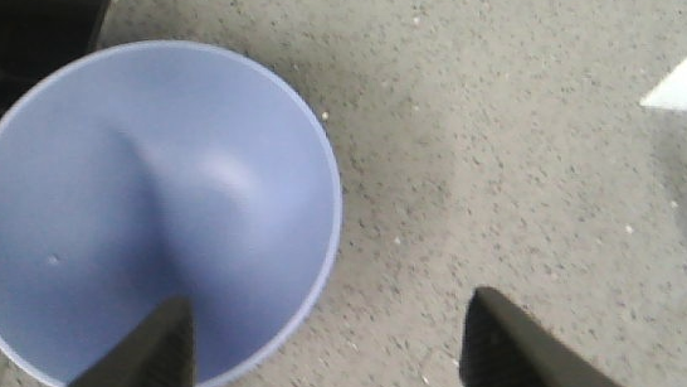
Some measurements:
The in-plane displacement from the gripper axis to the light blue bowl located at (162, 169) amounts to 9 centimetres left and 4 centimetres down.
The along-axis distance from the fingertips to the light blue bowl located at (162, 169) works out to 20 centimetres.
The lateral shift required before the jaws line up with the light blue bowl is 9 centimetres left.
